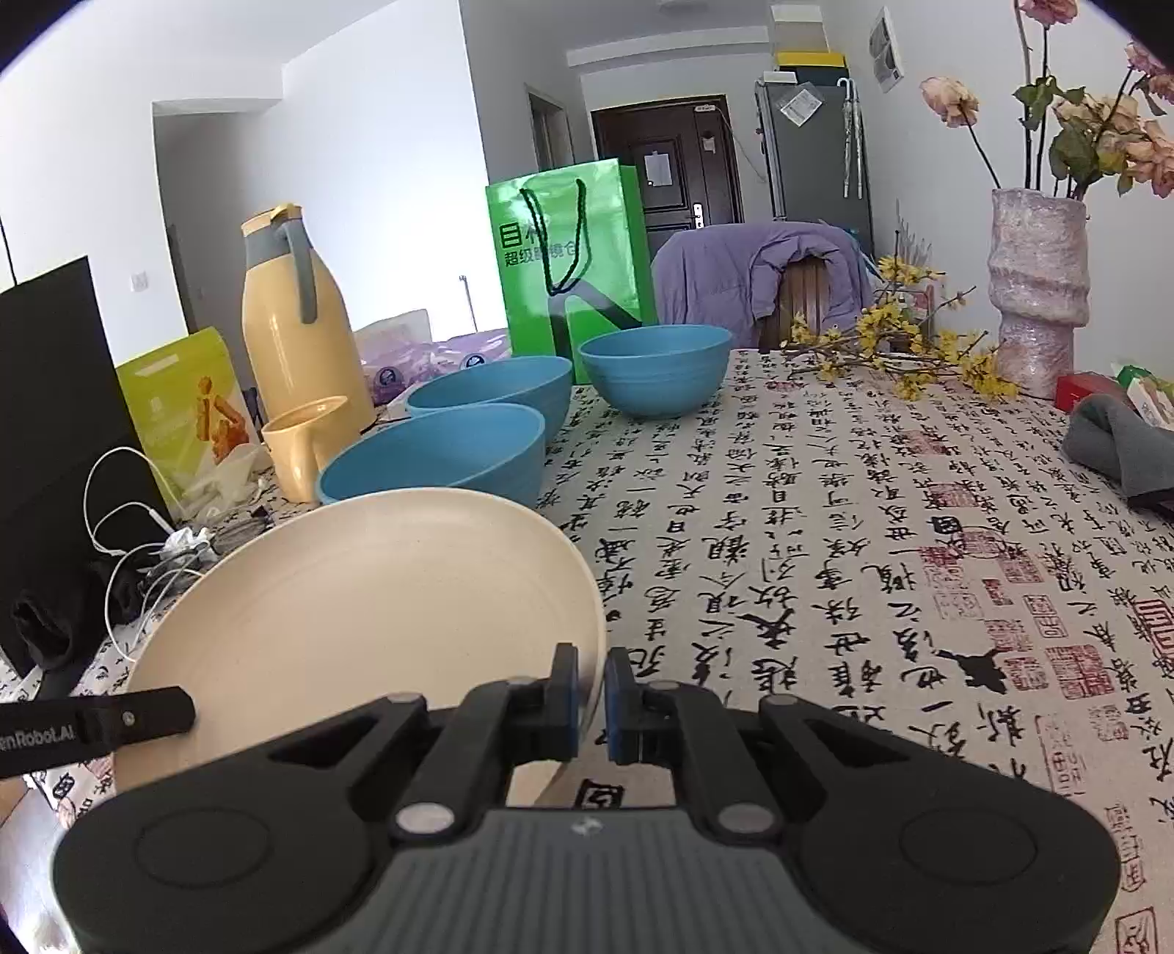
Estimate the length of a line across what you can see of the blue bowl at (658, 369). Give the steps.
Actual size ≈ 12.6 cm
Edge pixels: (588, 373), (726, 370)
Apparent size = √((726 - 588)² + (373 - 370)²) = 138 px
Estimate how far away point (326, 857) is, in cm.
4.5
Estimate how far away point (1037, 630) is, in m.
0.203
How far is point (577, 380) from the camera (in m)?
0.667
